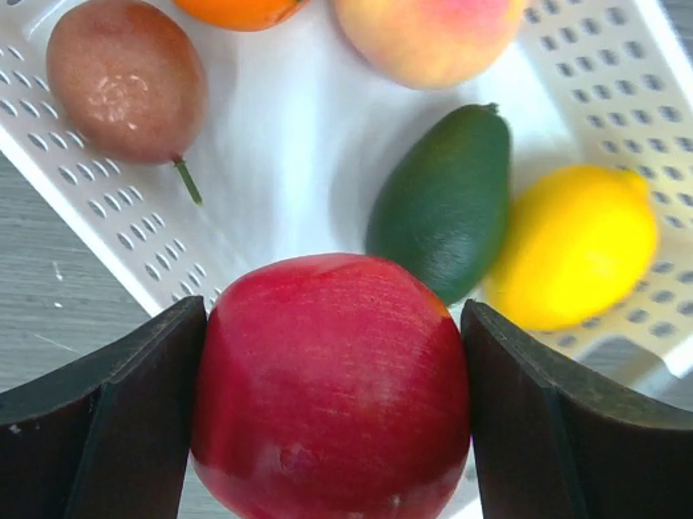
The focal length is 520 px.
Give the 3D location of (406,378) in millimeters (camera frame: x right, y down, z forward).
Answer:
(13, 26, 112)

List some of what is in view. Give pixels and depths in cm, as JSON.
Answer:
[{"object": "red fruit", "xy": [329, 402], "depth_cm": 10.7}, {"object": "white basket", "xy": [656, 51], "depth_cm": 19.0}]

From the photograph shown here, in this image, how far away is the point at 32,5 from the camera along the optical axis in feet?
0.701

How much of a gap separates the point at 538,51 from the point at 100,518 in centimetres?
25.4

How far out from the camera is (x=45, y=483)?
66 millimetres

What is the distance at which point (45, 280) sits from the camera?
0.830 ft

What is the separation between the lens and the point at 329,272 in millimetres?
125

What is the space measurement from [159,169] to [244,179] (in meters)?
0.040

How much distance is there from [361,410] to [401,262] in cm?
12.2

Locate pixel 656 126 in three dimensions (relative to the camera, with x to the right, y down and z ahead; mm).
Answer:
(129, -55, 215)

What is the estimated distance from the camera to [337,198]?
261mm

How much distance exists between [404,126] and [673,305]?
0.147m

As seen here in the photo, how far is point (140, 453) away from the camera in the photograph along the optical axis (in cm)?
9.8

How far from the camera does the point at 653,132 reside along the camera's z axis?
21.9 centimetres

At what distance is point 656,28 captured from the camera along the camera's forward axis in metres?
0.185

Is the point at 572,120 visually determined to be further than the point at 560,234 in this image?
Yes

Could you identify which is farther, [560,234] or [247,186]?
[247,186]

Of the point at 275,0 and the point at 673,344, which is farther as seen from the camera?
the point at 673,344
